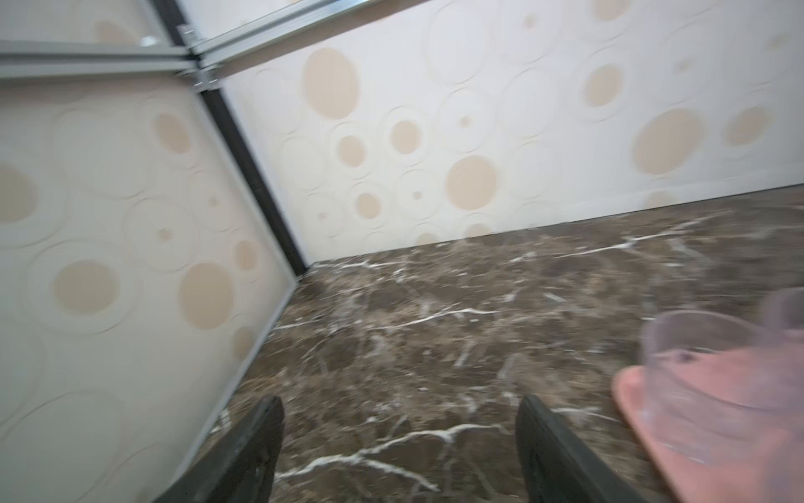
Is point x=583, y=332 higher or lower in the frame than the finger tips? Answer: higher
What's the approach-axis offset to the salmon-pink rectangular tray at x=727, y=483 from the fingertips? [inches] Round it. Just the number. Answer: 2
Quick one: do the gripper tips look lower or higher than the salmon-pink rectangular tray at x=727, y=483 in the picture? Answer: higher
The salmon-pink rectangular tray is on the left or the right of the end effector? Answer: right
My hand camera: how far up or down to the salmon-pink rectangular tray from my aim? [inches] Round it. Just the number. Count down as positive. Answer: 6
